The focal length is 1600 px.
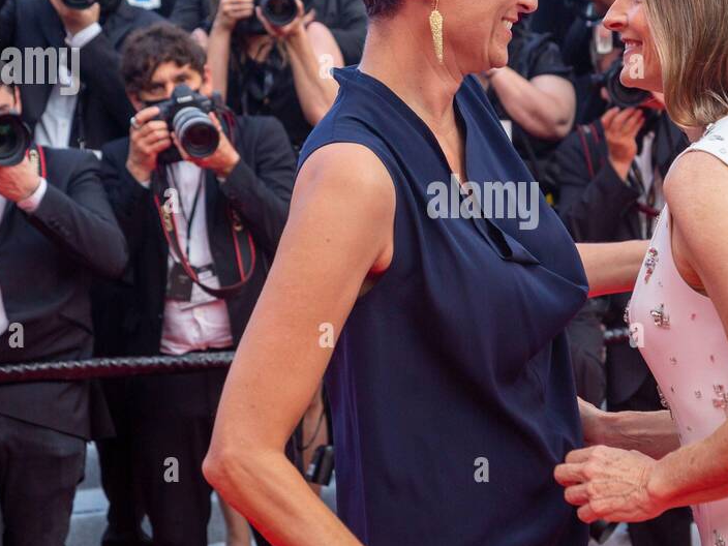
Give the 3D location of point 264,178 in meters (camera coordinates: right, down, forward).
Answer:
(-0.25, -0.24, 4.11)

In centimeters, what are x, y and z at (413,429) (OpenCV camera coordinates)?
(5, 17, 172)

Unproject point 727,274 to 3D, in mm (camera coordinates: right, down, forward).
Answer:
(380, 2, 1647)

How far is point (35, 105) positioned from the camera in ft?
14.7

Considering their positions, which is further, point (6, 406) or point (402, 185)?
point (6, 406)

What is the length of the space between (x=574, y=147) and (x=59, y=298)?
1.49 meters

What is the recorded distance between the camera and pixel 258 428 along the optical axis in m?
1.60

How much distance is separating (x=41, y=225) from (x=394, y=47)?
2080 millimetres

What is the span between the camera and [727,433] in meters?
1.67

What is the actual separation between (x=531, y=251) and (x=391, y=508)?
13.4 inches

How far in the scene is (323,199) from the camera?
1633 mm

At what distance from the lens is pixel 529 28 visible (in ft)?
17.3

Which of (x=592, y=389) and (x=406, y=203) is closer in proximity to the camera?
(x=406, y=203)

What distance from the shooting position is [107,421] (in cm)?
393

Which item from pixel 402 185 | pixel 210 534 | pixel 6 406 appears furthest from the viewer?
pixel 210 534

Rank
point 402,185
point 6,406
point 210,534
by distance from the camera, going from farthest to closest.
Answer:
point 210,534 → point 6,406 → point 402,185

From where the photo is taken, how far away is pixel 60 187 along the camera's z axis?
3908 millimetres

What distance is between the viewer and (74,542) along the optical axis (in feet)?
15.2

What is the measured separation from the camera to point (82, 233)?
374 cm

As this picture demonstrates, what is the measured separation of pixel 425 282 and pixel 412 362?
90mm

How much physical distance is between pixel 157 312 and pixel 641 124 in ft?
4.45

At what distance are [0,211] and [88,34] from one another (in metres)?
0.82
